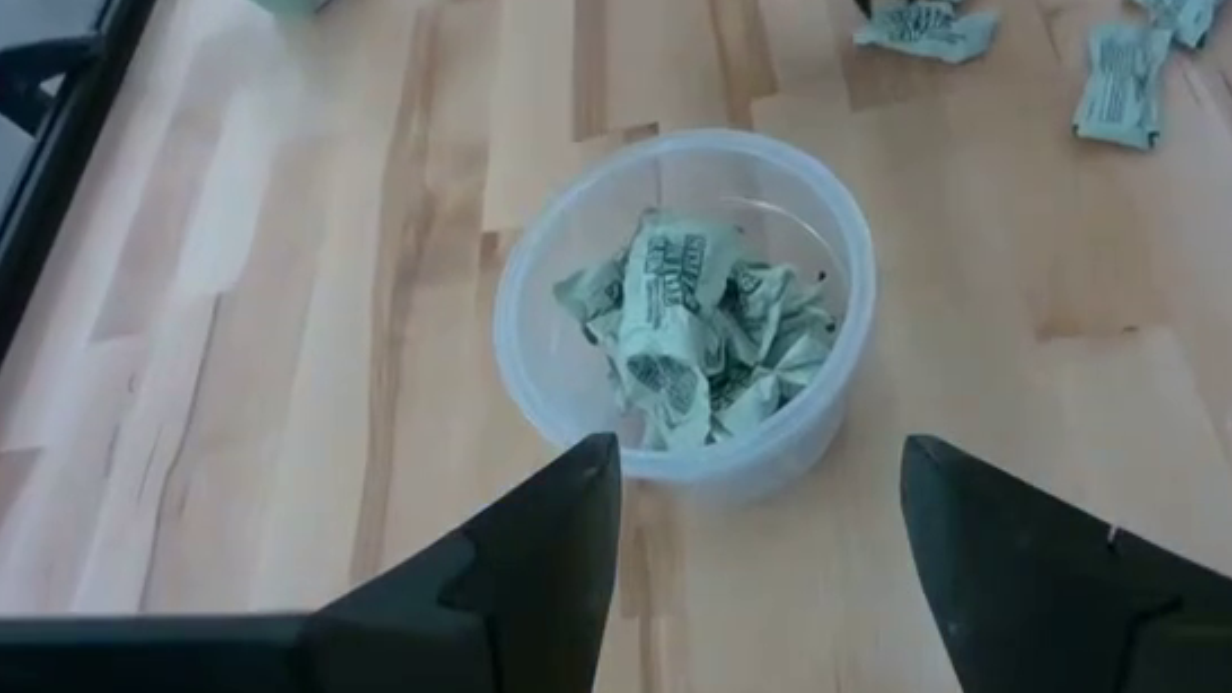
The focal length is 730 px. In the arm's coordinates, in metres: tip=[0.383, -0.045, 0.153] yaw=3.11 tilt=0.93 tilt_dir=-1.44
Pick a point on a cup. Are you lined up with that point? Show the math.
Cup: at (687, 299)
Going straight down, the gripper lands at: (828, 640)
Offset right in the picture ≈ -0.028 m
Offset up in the picture ≈ 0.080 m
Picture right, in the arm's axes = (cos(yaw), sin(yaw)) = (cos(3.11), sin(3.11)) = (-1.000, 0.032)
Picture up, in the arm's axes = (-sin(yaw), cos(yaw)) = (-0.032, -1.000)
Move = offset right · picture right + offset up · picture up = -0.028 · (-1.000, 0.032) + 0.080 · (-0.032, -1.000) = (0.025, -0.081) m
Target = tip + move = (0.383, -0.045) + (0.025, -0.081) = (0.408, -0.126) m
Length of the move = √(0.025² + (-0.081)²) = 0.085 m
Lined up (within 0.02 m)? 0.085 ≥ 0.02, so no
